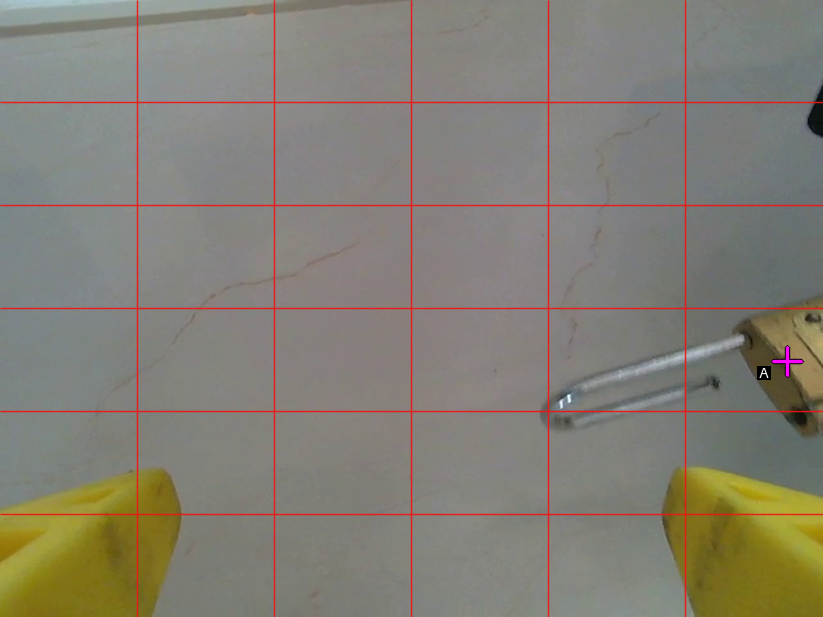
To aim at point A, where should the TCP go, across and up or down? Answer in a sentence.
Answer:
Adjust 8.6 centimetres right and 1.0 centimetres up.
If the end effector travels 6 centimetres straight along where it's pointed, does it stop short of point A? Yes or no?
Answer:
No.
